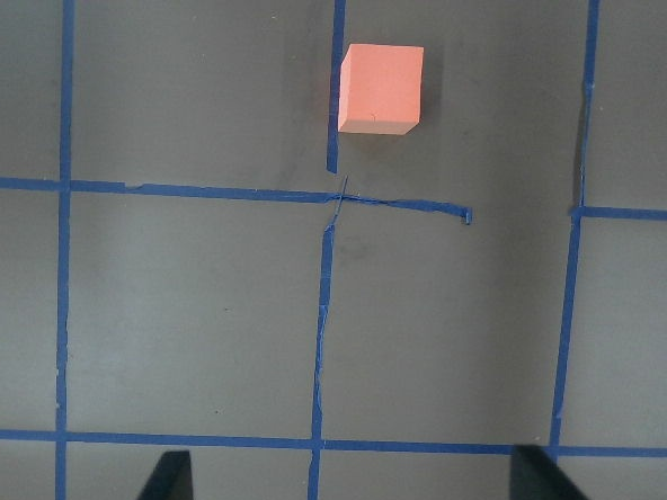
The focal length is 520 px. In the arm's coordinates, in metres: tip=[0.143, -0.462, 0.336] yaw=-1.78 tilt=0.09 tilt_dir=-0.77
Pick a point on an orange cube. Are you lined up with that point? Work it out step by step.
Orange cube: pixel (380, 95)
Where the gripper would land: (307, 323)
Offset right in the image: about 0.061 m
Offset up in the image: about 0.194 m
Image right, in the arm's axes = (cos(yaw), sin(yaw)) = (cos(-1.78), sin(-1.78)) = (-0.208, -0.978)
Image up, in the arm's axes = (-sin(yaw), cos(yaw)) = (0.978, -0.208)
Move = offset right * image right + offset up * image up = 0.061 * (-0.208, -0.978) + 0.194 * (0.978, -0.208) = (0.177, -0.100) m
Target = tip + move = (0.143, -0.462) + (0.177, -0.100) = (0.320, -0.562) m
Length of the move = sqrt(0.177^2 + (-0.100)^2) = 0.203 m
Lined up (within 0.02 m)? 0.203 >= 0.02, so no
